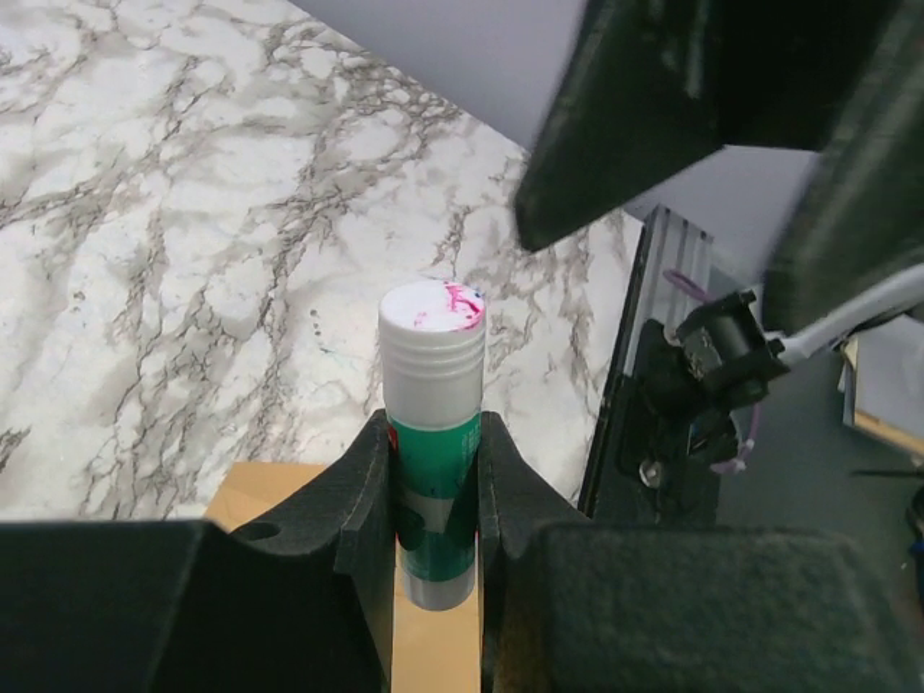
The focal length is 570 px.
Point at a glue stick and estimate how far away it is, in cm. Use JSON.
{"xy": [430, 318], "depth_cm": 9.8}
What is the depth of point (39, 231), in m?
0.416
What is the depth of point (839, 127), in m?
0.079
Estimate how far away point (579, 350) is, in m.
0.578
